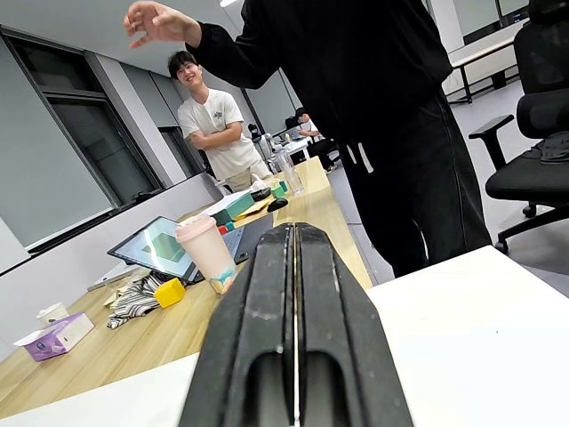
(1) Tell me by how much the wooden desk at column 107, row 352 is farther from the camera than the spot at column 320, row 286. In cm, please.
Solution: approximately 54.8 centimeters
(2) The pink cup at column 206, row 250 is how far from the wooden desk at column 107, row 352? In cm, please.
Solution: approximately 34.1 centimeters
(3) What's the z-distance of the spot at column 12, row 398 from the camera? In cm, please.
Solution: approximately 59.6 centimeters
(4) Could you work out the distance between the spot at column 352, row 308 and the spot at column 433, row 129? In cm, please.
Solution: approximately 71.3 centimeters
